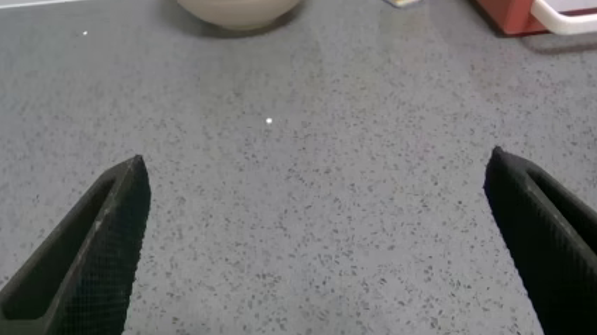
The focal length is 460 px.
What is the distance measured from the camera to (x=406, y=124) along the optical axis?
402 mm

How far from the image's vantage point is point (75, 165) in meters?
0.39

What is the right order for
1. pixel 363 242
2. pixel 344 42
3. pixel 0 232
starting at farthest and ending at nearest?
pixel 344 42 → pixel 0 232 → pixel 363 242

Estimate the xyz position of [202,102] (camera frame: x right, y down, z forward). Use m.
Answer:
(-0.094, -0.064, 0.445)

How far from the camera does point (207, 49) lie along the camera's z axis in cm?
51.8

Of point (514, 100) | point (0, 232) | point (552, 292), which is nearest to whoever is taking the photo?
point (552, 292)

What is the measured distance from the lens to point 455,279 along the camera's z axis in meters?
0.29

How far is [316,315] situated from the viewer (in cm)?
27.5

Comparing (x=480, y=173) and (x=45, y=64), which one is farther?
(x=45, y=64)

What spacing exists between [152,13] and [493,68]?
42.0cm

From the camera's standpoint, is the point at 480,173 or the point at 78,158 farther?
the point at 78,158

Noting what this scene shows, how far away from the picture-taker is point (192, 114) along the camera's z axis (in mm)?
430

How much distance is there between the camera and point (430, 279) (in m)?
0.29

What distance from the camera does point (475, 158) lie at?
14.50 inches

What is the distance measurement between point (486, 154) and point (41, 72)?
1.542 ft

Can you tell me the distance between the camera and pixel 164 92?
46.1cm

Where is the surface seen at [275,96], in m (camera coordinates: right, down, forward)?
(-0.023, -0.068, 0.444)

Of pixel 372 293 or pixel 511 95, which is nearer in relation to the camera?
pixel 372 293

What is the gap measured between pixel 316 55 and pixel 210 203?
0.739ft

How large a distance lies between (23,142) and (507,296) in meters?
0.42

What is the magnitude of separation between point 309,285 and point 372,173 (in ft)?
0.37

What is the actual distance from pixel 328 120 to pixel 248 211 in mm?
124

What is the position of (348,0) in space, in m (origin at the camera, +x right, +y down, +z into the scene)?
(0.063, -0.211, 0.587)
